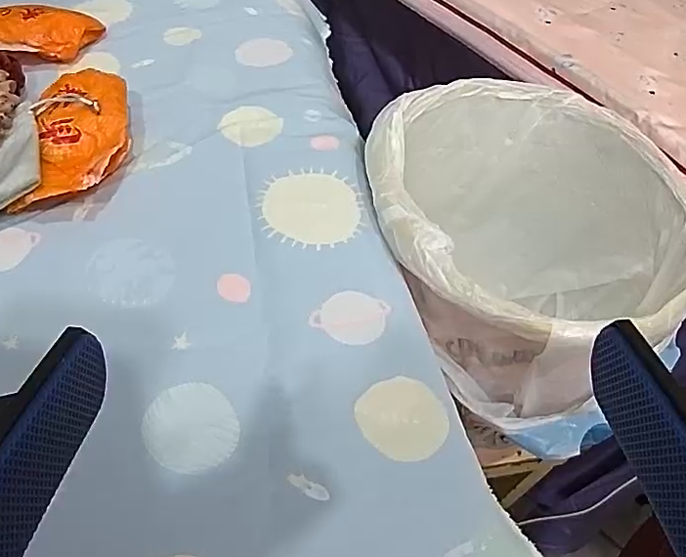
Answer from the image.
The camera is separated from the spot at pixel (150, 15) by 514 mm.
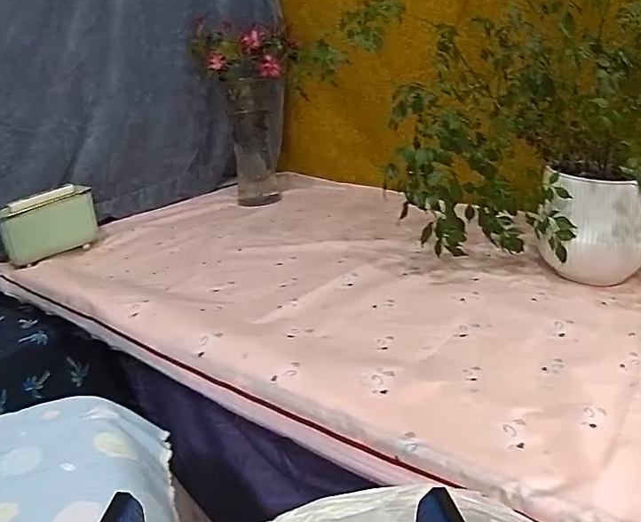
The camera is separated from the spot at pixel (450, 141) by 631 mm.
